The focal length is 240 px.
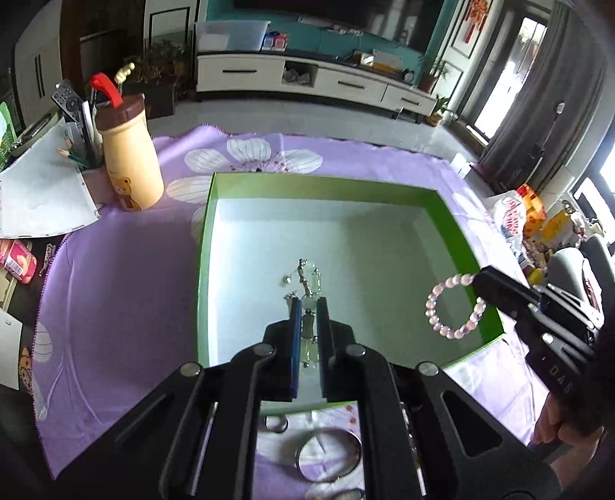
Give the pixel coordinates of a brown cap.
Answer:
(120, 113)

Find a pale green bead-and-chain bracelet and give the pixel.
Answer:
(304, 277)

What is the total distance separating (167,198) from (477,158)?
110.45 inches

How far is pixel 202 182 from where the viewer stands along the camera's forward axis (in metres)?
0.301

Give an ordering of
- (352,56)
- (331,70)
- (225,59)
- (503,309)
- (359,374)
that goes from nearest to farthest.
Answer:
(359,374), (503,309), (225,59), (331,70), (352,56)

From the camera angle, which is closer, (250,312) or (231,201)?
(250,312)

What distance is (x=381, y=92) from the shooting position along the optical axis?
5.178 ft

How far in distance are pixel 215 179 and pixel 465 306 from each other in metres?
0.309

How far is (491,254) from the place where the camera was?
1.144 feet

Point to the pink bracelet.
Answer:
[454, 304]

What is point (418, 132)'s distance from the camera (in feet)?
6.041

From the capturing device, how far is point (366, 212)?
29.4 cm

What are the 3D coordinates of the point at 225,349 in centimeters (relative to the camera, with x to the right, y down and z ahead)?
(-7.3, 9.4, 18.6)

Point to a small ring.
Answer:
(277, 423)

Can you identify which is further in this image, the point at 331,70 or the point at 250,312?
the point at 331,70

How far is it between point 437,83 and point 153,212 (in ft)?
8.761

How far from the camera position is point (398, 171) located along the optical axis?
1.393 ft

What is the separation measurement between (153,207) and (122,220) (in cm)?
4.8

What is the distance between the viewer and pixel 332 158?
397mm

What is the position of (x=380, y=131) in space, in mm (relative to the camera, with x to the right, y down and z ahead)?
(554, -854, 1599)

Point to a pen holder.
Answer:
(87, 154)

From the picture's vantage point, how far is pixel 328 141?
43.2cm

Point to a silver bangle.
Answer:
(329, 454)
